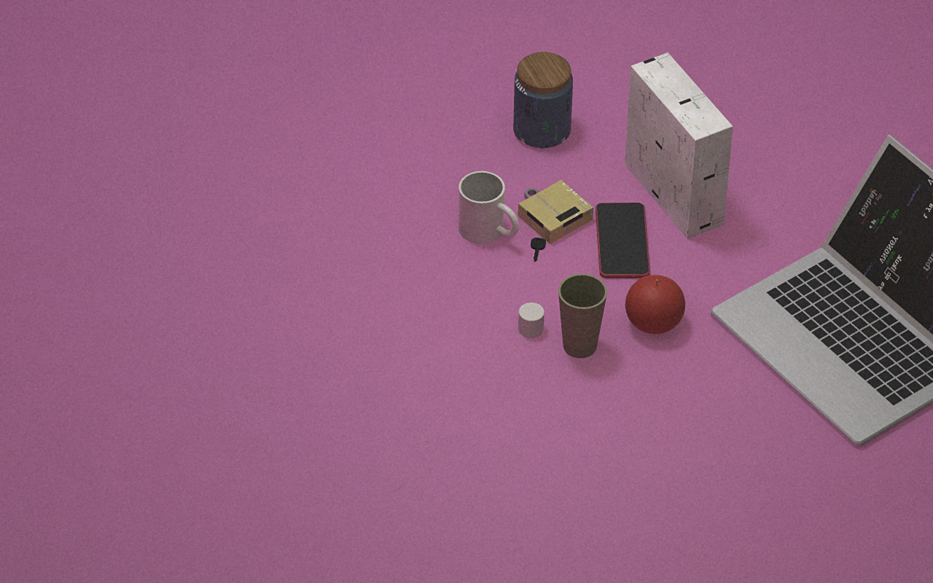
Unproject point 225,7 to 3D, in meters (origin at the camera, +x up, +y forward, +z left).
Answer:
(0.433, 4.966, 0.367)

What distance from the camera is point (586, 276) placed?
442.5cm

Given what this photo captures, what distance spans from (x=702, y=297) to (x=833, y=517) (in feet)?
1.399

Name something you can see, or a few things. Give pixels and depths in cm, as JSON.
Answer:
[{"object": "box", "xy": [678, 145], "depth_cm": 454.5}, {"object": "cup", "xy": [581, 313], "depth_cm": 438.9}]

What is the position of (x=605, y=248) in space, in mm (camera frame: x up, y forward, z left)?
(60, 4601, -196)

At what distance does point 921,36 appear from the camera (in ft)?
16.192

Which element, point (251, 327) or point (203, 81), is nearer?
point (251, 327)

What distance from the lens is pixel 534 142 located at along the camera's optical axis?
4.742 meters

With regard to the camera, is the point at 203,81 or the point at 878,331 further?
the point at 203,81

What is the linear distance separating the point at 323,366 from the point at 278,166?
403 mm

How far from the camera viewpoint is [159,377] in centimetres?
443.3

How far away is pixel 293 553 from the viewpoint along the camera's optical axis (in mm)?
4221

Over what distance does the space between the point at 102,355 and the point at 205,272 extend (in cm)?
20.8

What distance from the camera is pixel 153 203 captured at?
15.316ft

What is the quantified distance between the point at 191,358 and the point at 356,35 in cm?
70.0

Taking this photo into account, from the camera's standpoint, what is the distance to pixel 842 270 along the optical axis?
14.997ft

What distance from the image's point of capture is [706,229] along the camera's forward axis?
4634 millimetres

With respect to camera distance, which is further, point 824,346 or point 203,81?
point 203,81
